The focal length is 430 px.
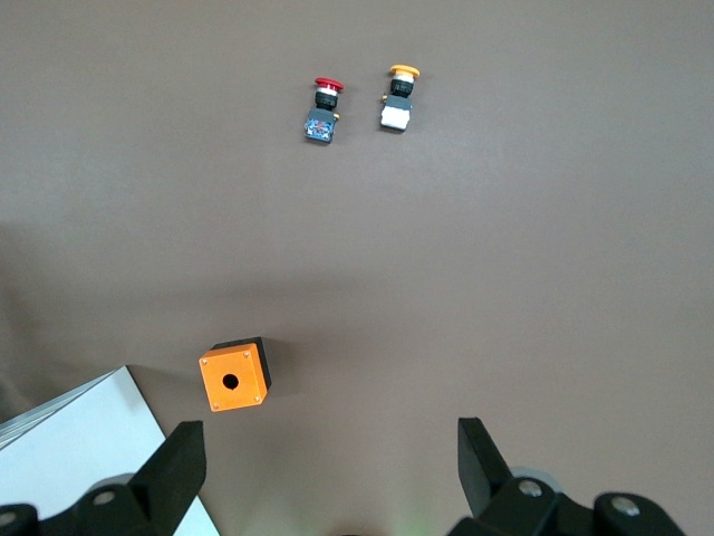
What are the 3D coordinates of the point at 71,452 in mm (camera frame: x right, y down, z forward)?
(-328, 208, 487)

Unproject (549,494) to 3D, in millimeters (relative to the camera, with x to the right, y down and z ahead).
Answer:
(45, 54, 102)

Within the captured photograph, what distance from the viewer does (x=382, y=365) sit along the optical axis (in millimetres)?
642

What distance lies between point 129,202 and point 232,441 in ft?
1.272

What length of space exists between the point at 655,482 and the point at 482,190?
1.746 ft

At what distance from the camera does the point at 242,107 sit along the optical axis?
1.923 ft

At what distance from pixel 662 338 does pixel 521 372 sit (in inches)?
8.28

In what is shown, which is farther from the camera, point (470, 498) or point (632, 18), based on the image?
point (632, 18)

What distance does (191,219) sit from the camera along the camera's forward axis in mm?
612

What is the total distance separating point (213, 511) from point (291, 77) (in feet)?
2.200

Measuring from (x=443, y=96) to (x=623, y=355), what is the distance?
457mm

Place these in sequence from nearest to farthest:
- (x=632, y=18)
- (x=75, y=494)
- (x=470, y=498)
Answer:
(x=470, y=498) → (x=75, y=494) → (x=632, y=18)

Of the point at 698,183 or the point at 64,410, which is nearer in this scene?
the point at 64,410

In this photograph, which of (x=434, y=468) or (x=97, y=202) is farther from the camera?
(x=434, y=468)

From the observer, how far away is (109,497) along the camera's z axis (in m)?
0.104

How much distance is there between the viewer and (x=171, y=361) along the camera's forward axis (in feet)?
2.117

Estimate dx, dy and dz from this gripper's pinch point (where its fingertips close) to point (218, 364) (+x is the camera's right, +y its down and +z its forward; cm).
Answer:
(-18.0, 6.8, 41.7)

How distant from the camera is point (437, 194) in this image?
60.1cm

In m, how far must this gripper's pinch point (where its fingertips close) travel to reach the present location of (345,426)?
0.526

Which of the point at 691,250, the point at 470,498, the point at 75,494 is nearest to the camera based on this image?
the point at 470,498

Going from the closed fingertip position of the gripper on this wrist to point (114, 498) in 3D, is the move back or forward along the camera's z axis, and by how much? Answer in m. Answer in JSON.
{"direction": "back", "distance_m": 0.060}

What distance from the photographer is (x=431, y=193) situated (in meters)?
0.601

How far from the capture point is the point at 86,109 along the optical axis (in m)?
0.590

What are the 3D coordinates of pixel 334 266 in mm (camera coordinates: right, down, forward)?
(-36, -5, 619)

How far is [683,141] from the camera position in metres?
0.584

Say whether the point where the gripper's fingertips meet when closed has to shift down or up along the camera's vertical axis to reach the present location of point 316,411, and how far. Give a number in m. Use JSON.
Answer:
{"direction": "down", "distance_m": 0.155}

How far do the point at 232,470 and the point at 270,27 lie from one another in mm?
650
